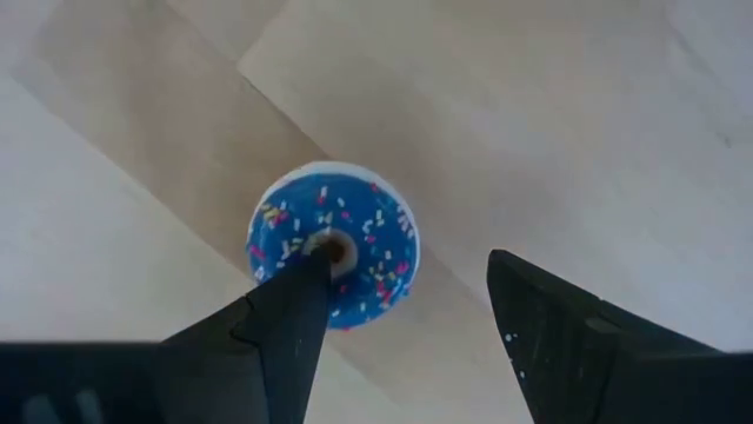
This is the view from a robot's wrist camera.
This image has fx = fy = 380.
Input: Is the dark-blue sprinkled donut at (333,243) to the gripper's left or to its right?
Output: Hmm, left.
